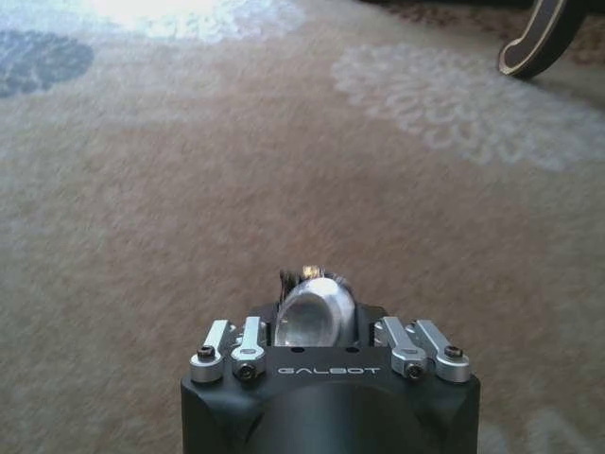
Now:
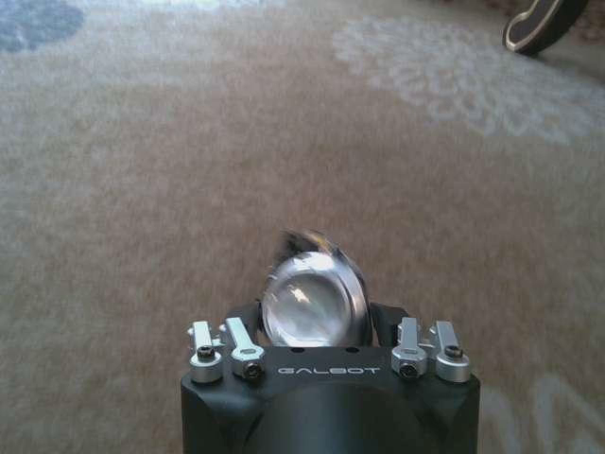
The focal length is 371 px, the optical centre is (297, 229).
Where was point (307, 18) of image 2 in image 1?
[307, 48]
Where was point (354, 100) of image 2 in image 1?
[354, 132]
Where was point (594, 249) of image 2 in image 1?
[587, 279]
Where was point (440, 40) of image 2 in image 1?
[437, 66]
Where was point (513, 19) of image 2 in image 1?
[507, 45]
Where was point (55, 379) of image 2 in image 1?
[73, 423]
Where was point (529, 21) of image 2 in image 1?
[523, 45]
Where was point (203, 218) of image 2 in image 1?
[210, 257]
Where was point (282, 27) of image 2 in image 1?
[282, 58]
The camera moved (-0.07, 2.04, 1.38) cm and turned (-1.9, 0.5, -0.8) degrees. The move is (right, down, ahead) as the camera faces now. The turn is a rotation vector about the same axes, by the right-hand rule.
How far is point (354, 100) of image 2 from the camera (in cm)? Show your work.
In image 1: (354, 132)
Lens distortion: small
With the camera's turn undone = (354, 132) rotated by (1.9, -0.5, 0.8) degrees = (353, 120)
Parallax in y = 120 - 100 = 20 px
Pixels from centre = 120 - 229 = -109 px
Depth = (focal length · move down - pixels from centre · move ahead) / parallax = (371 · 2.04 - (-109) · 1.38) / 20 = (756.84 - (-150.42)) / 20 = 907.26 / 20 = 45.4 cm
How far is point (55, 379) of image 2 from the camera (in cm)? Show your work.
In image 1: (73, 423)
Lens distortion: small
With the camera's turn undone = (73, 423) rotated by (1.9, -0.5, 0.8) degrees = (70, 405)
Parallax in y = 405 - 379 = 26 px
Pixels from centre = 405 - 229 = 176 px
Depth = (focal length · move down - pixels from centre · move ahead) / parallax = (371 · 2.04 - 176 · 1.38) / 26 = (756.84 - 242.88) / 26 = 513.96 / 26 = 19.8 cm
